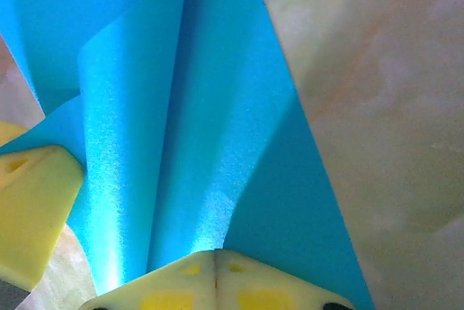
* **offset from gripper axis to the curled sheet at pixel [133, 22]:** left 1.9 cm / up 6.1 cm
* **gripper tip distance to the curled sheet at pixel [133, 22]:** 6.5 cm
